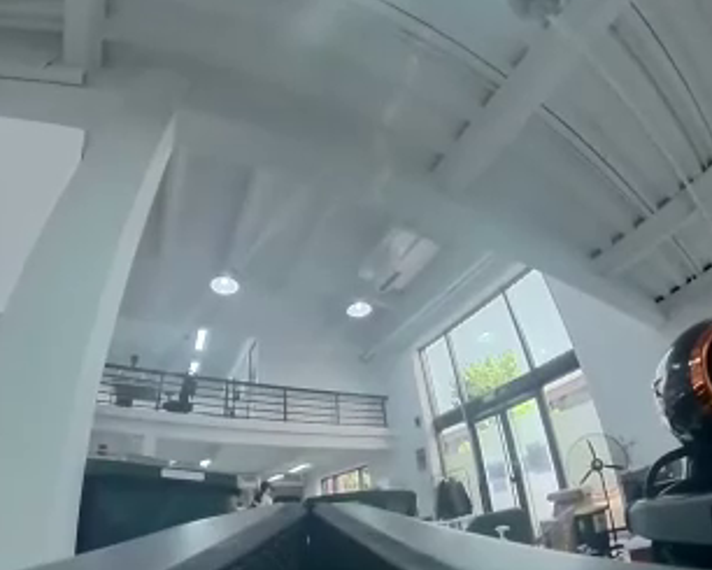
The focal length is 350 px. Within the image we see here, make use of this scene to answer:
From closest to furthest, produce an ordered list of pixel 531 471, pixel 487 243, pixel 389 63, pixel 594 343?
pixel 389 63
pixel 487 243
pixel 594 343
pixel 531 471

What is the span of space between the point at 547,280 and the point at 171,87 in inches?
225.02

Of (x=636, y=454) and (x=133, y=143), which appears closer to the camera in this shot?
(x=133, y=143)

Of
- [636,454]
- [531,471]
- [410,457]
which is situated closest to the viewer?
[636,454]

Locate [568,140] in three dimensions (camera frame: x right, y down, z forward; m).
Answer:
(1.284, -0.888, 1.946)

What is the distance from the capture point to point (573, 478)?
428.5cm

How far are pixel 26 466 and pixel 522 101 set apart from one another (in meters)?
2.147

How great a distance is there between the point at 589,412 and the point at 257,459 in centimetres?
593.1

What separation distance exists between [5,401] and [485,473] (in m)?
6.903

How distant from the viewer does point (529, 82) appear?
59.44 inches

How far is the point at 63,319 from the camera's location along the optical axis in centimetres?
60.2

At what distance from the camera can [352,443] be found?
674.9 centimetres

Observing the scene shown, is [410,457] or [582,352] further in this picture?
[410,457]

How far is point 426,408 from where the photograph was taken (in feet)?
23.391

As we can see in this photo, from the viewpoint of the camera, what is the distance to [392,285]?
6.954 metres

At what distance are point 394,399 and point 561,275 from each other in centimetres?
581.0

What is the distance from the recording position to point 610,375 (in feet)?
13.723

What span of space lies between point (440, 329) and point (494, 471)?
307.4 cm

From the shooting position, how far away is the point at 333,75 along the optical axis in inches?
60.57

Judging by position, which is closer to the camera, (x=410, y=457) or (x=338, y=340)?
(x=410, y=457)

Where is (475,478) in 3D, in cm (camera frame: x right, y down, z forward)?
(229.3, 350.3, 578.6)

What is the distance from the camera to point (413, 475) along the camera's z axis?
21.359 feet

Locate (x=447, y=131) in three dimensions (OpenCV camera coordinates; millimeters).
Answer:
(503, -838, 1858)
